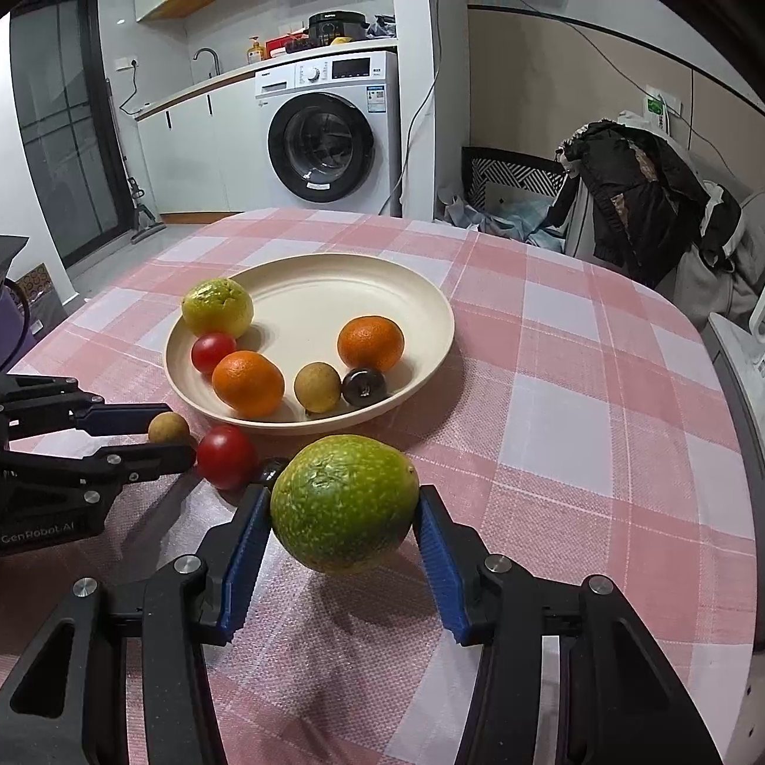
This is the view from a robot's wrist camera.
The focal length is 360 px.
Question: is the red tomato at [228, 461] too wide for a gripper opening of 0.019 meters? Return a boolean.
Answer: True

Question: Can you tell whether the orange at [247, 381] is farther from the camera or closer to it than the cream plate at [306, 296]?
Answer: Closer

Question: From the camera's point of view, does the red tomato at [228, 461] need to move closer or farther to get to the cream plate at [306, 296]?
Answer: Farther

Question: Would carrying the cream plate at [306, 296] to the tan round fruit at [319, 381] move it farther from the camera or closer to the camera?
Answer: Closer

